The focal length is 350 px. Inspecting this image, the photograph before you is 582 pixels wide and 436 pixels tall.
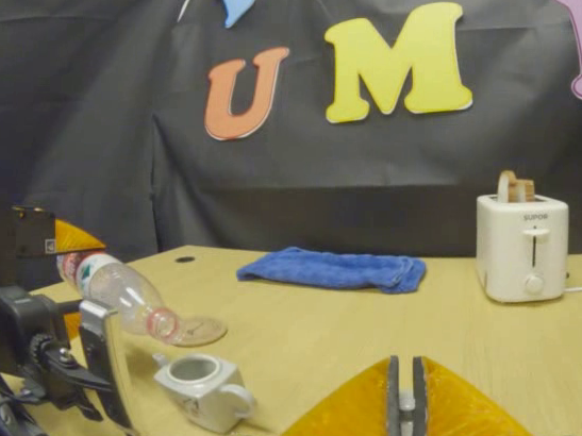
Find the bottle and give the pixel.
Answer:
(121,292)

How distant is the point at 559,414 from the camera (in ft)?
0.538

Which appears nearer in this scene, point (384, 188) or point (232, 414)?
point (232, 414)

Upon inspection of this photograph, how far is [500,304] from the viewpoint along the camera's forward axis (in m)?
0.410

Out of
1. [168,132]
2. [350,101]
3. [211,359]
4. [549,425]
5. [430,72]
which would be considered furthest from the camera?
[168,132]

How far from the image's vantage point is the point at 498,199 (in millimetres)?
500

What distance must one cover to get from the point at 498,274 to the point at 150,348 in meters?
0.506

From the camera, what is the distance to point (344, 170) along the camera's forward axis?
784mm

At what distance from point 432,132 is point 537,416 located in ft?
2.071

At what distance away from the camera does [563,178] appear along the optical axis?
1.613 ft

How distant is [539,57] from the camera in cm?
46.0

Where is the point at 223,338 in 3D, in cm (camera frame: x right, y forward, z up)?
(-10.2, 43.3, -18.0)

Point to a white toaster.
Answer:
(522, 247)

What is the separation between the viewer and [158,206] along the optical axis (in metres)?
1.211

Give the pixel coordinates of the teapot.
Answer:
[199, 378]

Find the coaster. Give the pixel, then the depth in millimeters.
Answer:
[198,331], 447 millimeters

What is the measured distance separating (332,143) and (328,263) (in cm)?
33.1

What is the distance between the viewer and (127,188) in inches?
44.86

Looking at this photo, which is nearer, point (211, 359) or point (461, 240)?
point (211, 359)

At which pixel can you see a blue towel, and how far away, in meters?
(333, 268), 0.661 meters

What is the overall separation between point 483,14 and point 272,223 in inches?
31.14

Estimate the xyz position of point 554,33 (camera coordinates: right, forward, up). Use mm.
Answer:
(476, 423, 431)
